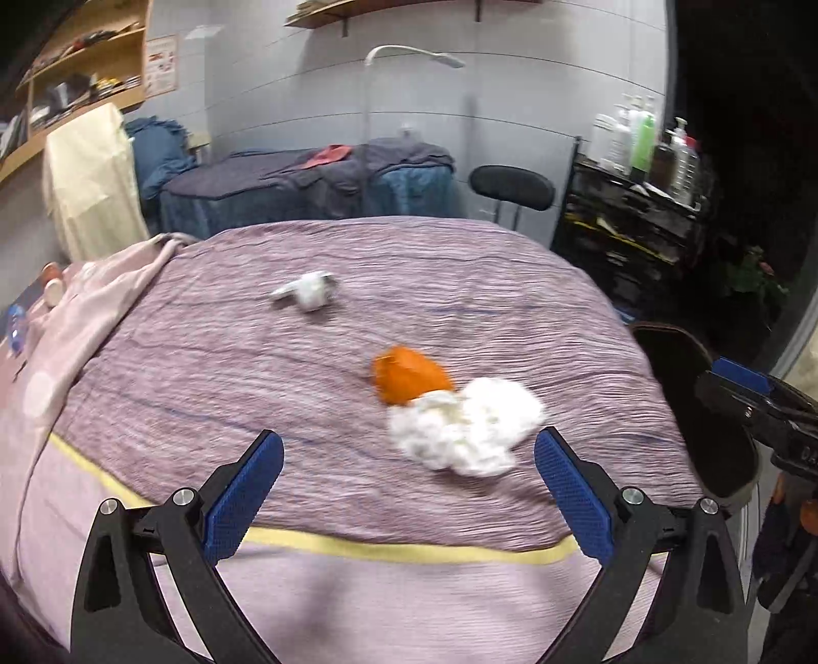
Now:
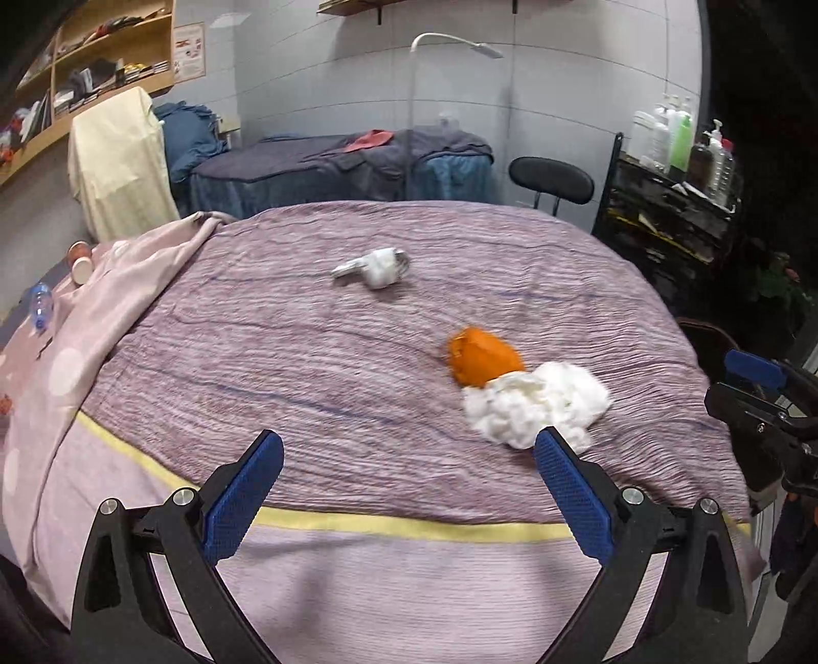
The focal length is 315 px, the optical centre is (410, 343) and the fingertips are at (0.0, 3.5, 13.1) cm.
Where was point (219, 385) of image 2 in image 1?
[166, 408]
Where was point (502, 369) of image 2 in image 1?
[425, 388]
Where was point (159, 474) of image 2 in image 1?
[115, 489]
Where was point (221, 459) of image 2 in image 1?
[164, 476]
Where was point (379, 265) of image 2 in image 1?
[308, 289]
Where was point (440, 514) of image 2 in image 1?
[342, 532]
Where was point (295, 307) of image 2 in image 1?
[236, 331]
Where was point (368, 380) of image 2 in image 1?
[291, 402]
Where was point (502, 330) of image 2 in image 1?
[434, 347]
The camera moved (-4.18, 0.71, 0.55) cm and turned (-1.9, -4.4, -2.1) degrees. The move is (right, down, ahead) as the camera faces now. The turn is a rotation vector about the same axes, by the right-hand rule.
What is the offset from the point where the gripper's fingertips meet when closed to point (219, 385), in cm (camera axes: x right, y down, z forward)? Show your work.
Same point in image 1: (166, 408)
Lens distortion: too large to triangulate
Depth ≈ 22.1 cm
Right of the camera ≈ -15.6 cm
Down from the camera ≈ 3.5 cm
From the fingertips = (right, down, depth) - fingertips = (-15.6, 3.5, 22.1) - (0.0, 3.5, 13.1) = (-15.6, 0.0, 9.0) cm
Between the fingers? no
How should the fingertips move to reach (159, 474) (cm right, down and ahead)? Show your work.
Same point in image 1: (115, 489)
Lens distortion: too large to triangulate
Depth ≈ 15.2 cm
Right of the camera ≈ -17.5 cm
Down from the camera ≈ 9.1 cm
From the fingertips = (right, down, depth) - fingertips = (-17.5, 9.1, 15.2) - (0.0, 3.5, 13.1) = (-17.5, 5.6, 2.1) cm
Between the fingers? no
